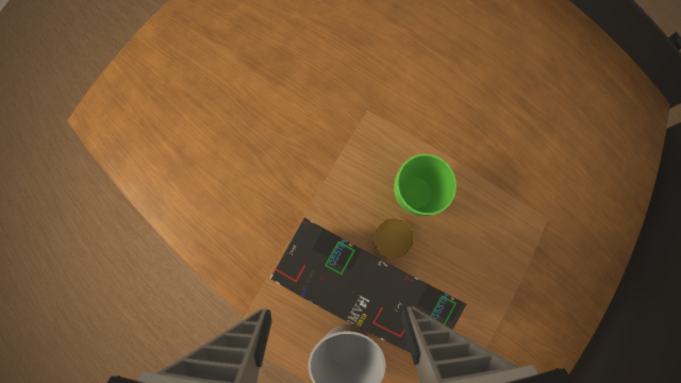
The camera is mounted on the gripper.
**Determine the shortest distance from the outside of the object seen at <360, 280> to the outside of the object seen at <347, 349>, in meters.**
0.030

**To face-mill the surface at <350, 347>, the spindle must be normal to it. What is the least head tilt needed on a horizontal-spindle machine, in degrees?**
90

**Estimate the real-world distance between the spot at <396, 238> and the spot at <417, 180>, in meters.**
0.091

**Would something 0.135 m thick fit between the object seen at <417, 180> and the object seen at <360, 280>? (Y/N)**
N

